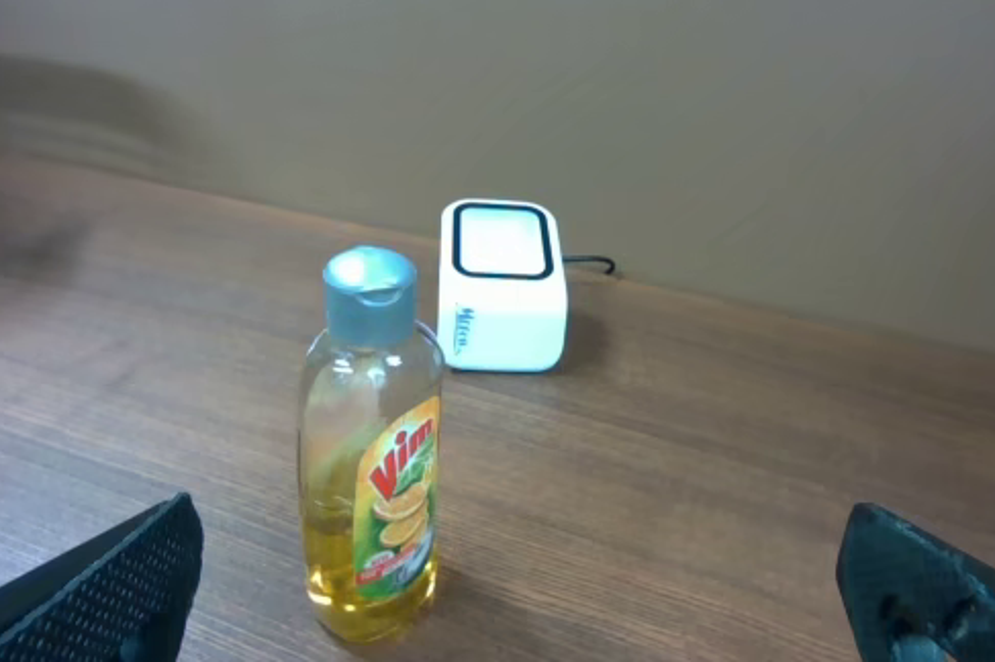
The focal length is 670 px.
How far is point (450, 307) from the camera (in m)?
0.451
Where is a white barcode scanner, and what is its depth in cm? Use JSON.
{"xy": [501, 321], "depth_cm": 45.5}
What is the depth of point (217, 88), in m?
0.695
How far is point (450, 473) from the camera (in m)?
0.373
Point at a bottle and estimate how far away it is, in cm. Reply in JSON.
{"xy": [374, 364], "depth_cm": 22.9}
